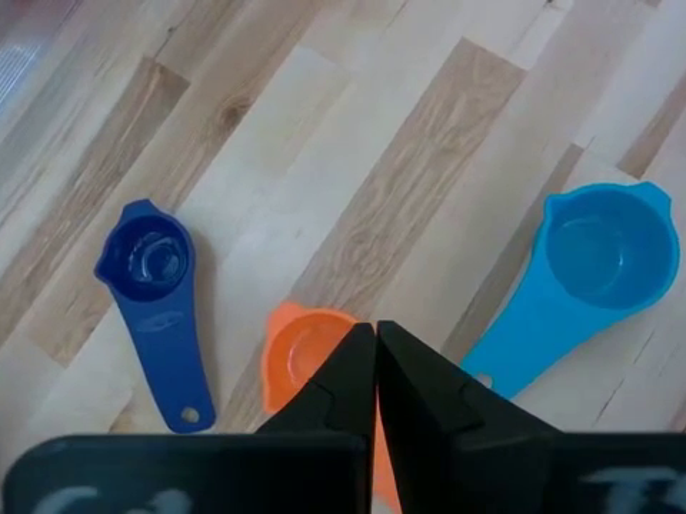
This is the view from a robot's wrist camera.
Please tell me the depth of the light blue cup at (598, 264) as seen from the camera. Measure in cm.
approx. 26.2 centimeters
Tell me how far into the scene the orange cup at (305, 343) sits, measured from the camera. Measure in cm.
approx. 25.3 centimeters
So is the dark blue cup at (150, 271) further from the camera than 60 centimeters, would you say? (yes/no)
no
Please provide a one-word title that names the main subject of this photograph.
Scoops
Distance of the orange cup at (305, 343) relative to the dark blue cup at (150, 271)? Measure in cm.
approx. 10.5 centimeters
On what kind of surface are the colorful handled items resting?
A wood-look plank surface
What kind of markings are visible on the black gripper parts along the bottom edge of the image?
Blurry, pale markings
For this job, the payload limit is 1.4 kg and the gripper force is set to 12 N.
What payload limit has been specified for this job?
1.4 kg
